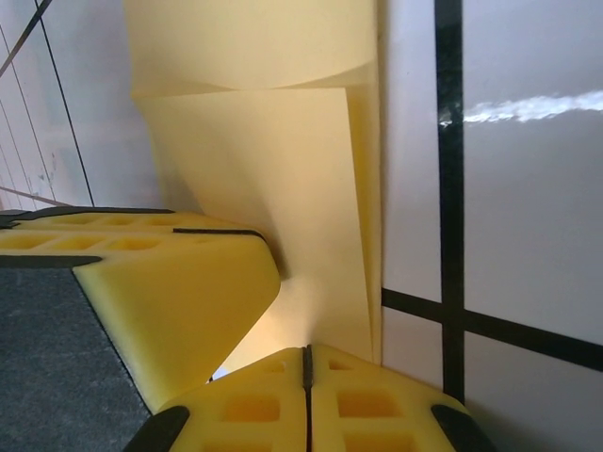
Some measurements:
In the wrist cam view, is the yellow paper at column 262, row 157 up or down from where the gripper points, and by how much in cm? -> In the gripper frame, the vertical correction needed to align with the yellow paper at column 262, row 157 is 4.9cm up.
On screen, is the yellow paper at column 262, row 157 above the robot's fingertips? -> Yes.
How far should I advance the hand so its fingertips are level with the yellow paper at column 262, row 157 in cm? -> Projected onto the approach axis, the distance from the fingertips to the yellow paper at column 262, row 157 comes to 1.5cm.
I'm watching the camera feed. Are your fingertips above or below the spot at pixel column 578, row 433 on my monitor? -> In the picture, the fingertips are above the spot at pixel column 578, row 433.
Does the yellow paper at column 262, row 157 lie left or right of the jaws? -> The yellow paper at column 262, row 157 is positioned to the gripper's left.
